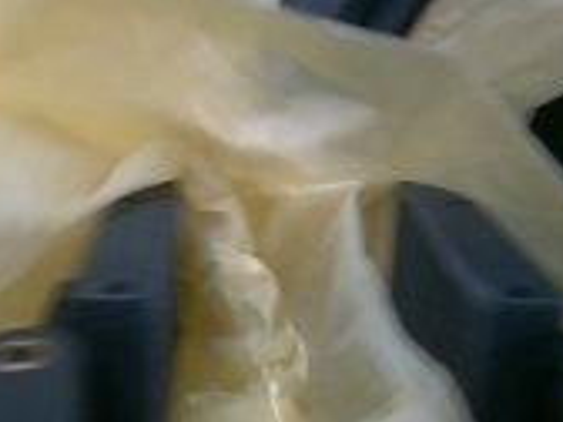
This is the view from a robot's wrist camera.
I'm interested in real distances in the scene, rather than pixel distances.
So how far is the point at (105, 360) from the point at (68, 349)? The distance from the point at (105, 360) to the point at (68, 349) is 0.5 cm.
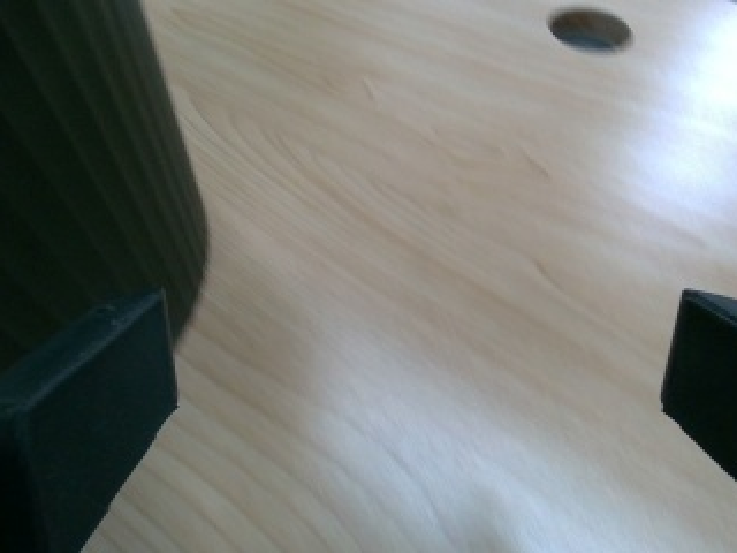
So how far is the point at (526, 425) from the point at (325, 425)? The distance from the point at (526, 425) to the point at (325, 425) is 6.9 cm.
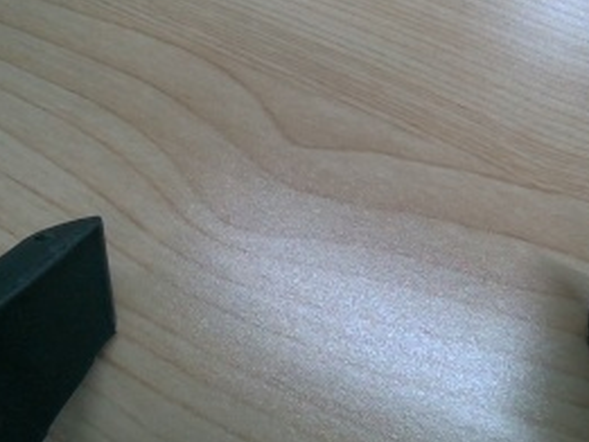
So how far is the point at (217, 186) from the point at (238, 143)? The distance from the point at (217, 186) to the point at (238, 143) is 1.2 cm.
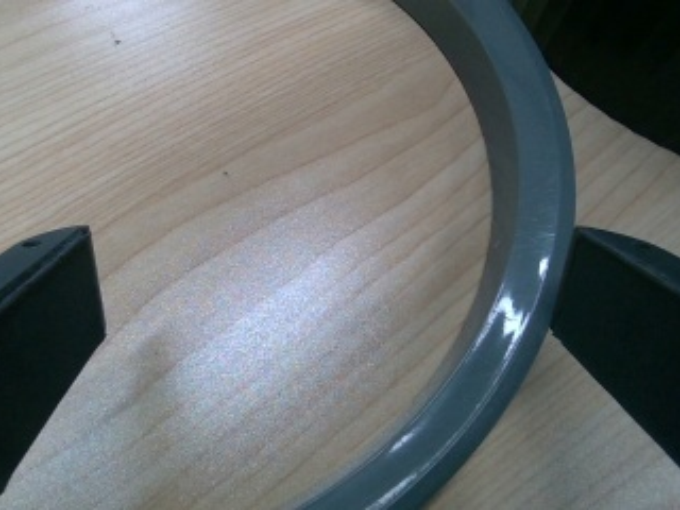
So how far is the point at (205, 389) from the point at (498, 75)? The distance from the point at (205, 389) to the point at (498, 75) is 12.7 cm.
